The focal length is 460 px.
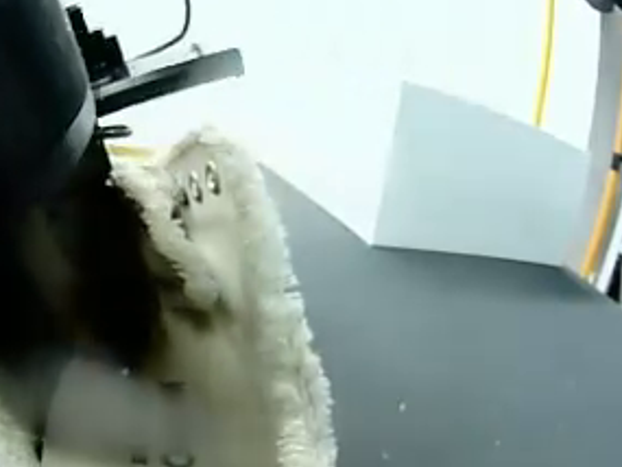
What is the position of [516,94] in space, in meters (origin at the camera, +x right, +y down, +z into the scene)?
(0.845, -0.578, 1.671)

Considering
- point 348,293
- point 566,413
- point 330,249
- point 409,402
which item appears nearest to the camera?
point 409,402

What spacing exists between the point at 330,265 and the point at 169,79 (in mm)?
242

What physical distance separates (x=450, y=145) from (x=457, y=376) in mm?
222

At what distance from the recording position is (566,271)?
49.5 cm

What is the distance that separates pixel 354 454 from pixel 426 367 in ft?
0.274

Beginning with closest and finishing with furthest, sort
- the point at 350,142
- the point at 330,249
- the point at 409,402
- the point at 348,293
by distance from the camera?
the point at 409,402, the point at 348,293, the point at 330,249, the point at 350,142

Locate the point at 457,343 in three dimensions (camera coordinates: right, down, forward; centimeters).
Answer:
(9.0, 6.0, 26.3)

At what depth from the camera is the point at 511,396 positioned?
222mm

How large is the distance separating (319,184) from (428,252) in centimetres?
13.6

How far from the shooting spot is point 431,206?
0.402 m

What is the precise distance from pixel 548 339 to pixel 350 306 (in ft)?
0.524

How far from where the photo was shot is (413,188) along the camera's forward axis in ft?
1.275

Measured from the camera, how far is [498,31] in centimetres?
153.0

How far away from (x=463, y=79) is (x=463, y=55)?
3.43 inches

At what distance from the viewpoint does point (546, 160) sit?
43.8 centimetres

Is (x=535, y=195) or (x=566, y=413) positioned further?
(x=535, y=195)

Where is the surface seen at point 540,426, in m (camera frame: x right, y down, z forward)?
(0.124, 0.086, 0.202)

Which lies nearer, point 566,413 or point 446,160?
point 566,413

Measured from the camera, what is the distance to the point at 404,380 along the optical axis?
0.701ft

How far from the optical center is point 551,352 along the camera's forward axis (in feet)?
0.932

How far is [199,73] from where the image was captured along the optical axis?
105 millimetres

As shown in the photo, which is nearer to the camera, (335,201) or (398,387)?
(398,387)
